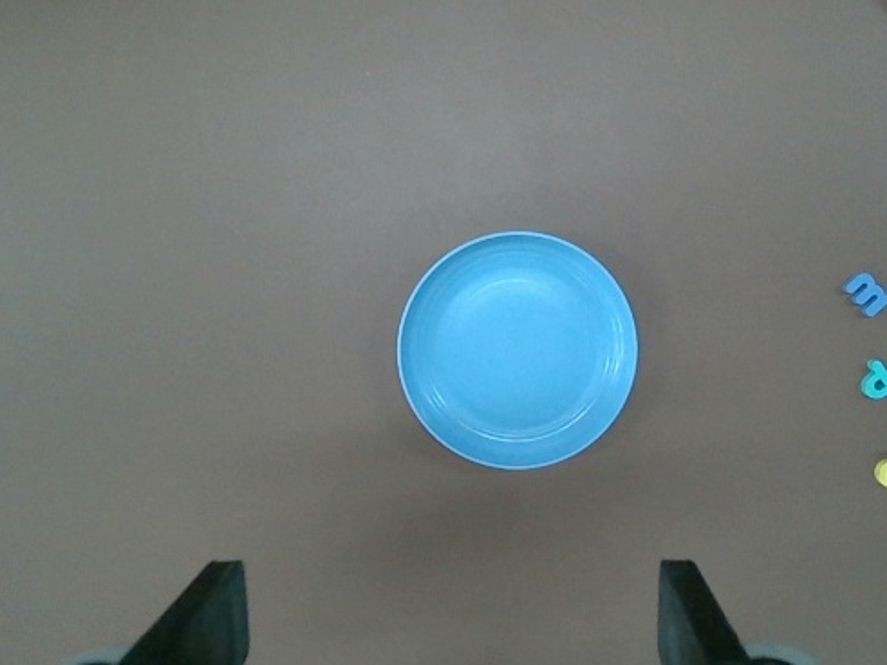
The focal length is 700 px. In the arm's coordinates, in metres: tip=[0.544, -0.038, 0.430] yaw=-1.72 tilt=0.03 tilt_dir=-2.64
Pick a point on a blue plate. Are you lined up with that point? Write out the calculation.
Blue plate: at (519, 335)
Where the gripper would land: (478, 330)
Gap right in the picture ≈ 0.034 m
Gap up in the picture ≈ -0.005 m
Picture right, in the arm's axes = (cos(yaw), sin(yaw)) = (cos(-1.72), sin(-1.72)) = (-0.149, -0.989)
Picture up, in the arm's axes = (-sin(yaw), cos(yaw)) = (0.989, -0.149)
Move = gap right · picture right + gap up · picture up = 0.034 · (-0.149, -0.989) + (-0.005) · (0.989, -0.149) = (-0.010, -0.033) m
New position = tip + move = (0.544, -0.038) + (-0.010, -0.033) = (0.534, -0.071) m
Length of the move = √((-0.010)² + (-0.033)²) = 0.034 m
Lined up (within 0.02 m)? 0.034 ≥ 0.02, so no
